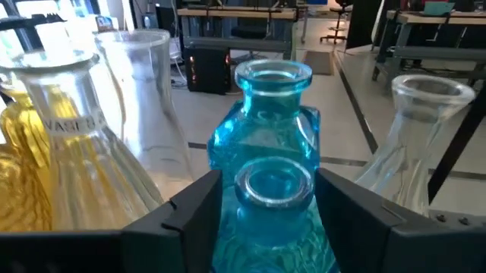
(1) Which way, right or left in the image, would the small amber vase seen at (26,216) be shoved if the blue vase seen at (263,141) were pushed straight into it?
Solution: left
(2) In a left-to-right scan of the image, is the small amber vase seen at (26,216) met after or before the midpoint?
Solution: before
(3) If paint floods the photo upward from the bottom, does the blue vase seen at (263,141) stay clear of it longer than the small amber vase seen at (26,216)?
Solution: yes
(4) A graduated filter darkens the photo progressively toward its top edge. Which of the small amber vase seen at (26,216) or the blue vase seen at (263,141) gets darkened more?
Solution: the blue vase
